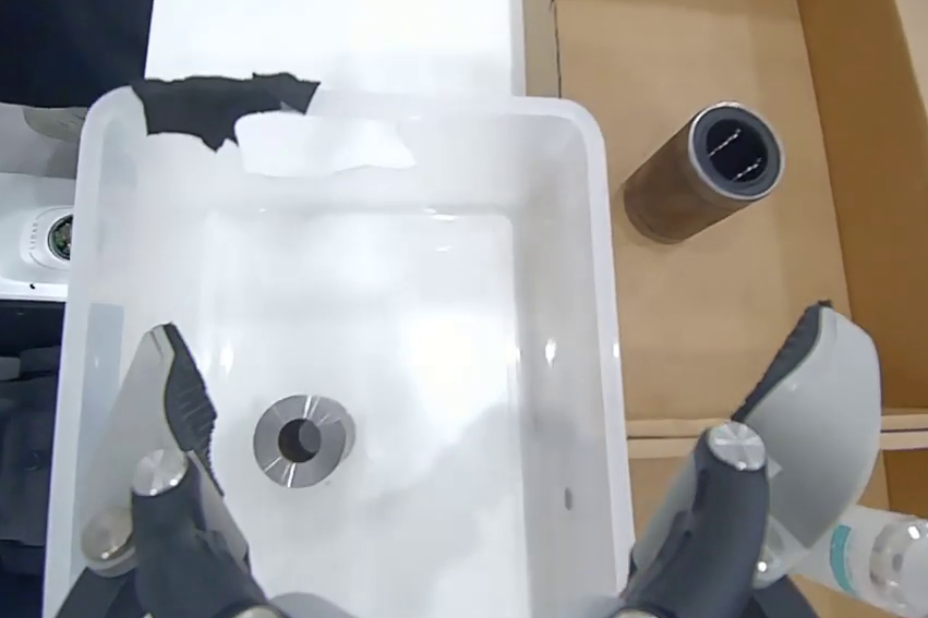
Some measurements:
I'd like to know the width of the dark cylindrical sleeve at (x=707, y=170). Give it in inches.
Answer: 2.0 in, roughly.
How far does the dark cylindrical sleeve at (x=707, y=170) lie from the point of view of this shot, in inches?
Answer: Around 9.5 in.
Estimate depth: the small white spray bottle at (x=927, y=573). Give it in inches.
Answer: It's roughly 7.0 in from the lens.
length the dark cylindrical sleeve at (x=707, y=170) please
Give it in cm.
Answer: Roughly 8.4 cm at its longest.
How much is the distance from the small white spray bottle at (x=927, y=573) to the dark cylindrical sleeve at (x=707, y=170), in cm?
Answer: It comes to 18.2 cm.
